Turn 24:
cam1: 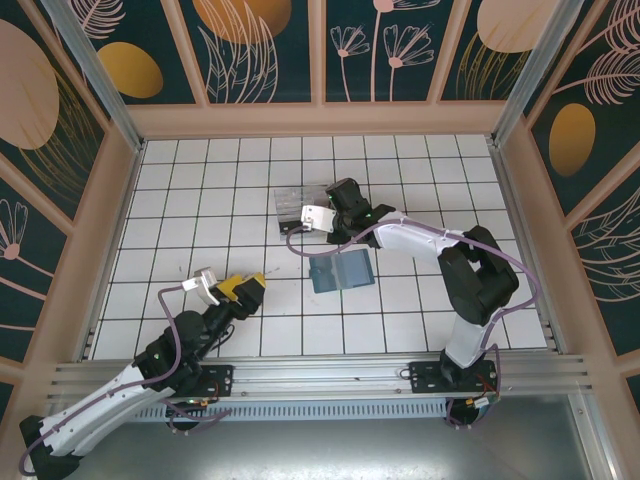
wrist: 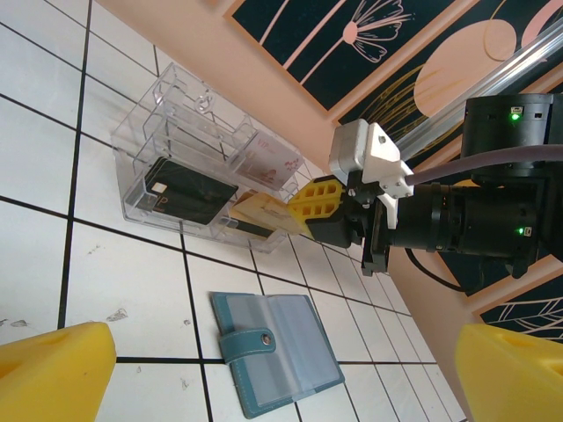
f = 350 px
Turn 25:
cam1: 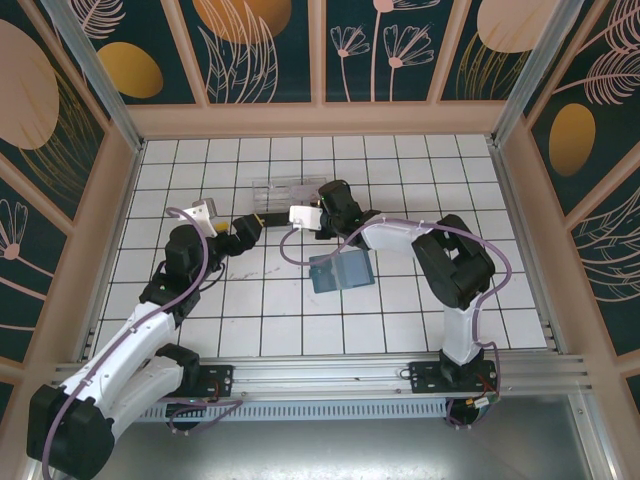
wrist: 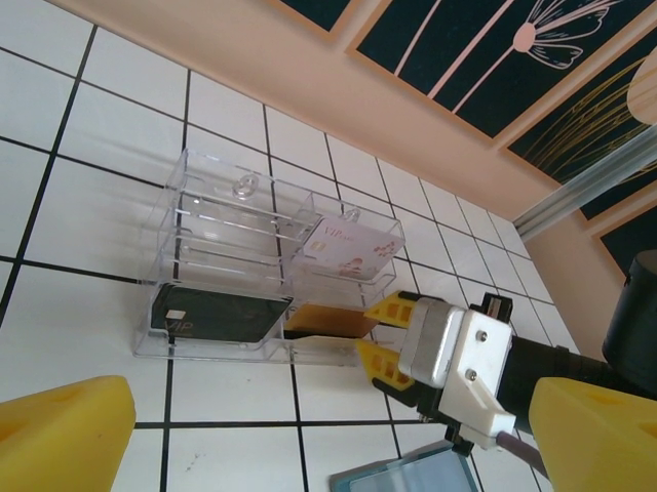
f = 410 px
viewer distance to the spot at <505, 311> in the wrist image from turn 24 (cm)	69
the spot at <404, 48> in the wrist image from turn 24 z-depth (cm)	73
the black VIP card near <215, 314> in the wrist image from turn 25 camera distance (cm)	28
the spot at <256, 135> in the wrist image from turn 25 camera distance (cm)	48
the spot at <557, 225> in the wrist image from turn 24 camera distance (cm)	25
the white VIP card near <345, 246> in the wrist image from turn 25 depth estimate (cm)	33
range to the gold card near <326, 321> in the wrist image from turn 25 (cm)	33
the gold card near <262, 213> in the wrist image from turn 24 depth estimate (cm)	36
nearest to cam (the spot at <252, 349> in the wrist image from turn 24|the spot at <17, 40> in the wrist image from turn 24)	spot at <252, 349> in the wrist image from turn 24
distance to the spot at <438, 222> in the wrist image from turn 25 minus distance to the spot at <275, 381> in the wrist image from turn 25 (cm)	33
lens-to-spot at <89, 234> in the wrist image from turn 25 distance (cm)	29
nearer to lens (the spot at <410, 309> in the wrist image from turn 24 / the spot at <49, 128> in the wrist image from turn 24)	spot at <49, 128> in the wrist image from turn 24
